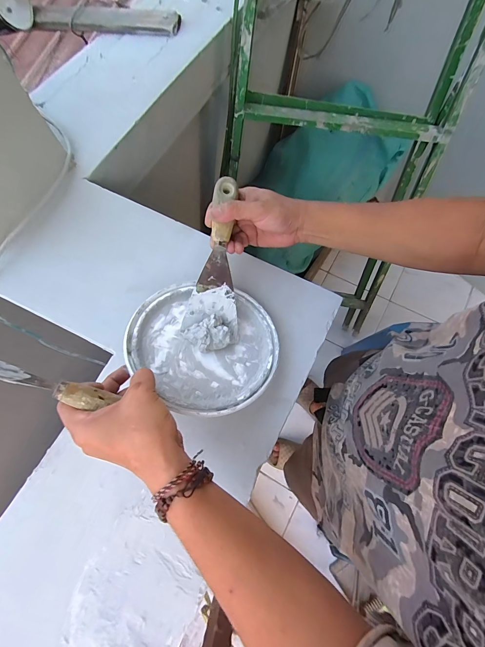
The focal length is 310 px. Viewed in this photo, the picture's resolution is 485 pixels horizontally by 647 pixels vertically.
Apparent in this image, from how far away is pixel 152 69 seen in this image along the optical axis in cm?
60.2

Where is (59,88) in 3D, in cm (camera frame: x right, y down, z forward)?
(-36.0, -46.2, 60.4)

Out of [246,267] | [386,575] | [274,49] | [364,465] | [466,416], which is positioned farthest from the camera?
[274,49]

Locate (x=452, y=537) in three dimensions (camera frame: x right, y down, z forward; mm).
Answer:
(124, 127, 181)

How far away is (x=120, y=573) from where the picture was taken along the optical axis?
1.032ft

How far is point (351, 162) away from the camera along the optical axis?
3.604 ft

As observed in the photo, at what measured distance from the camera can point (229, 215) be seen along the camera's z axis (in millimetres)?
361

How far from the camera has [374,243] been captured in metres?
0.371

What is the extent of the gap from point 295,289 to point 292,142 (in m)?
0.907

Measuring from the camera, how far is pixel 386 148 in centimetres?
106.0

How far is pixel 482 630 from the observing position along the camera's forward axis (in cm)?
16.0

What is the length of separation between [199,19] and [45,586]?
3.263ft

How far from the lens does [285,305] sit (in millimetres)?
420

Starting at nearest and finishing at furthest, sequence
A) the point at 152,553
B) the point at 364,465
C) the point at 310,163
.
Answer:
the point at 364,465, the point at 152,553, the point at 310,163

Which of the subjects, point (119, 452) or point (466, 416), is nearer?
point (466, 416)

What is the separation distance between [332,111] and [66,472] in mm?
860

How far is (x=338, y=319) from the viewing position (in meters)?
1.351

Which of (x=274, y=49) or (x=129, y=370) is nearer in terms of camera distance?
(x=129, y=370)

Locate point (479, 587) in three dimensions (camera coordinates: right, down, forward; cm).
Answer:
(12.3, 13.7, 15.9)

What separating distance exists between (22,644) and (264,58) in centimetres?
130.6

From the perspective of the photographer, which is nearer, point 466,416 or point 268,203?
point 466,416

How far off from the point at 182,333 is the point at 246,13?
0.623m

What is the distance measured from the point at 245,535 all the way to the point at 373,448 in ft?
0.440
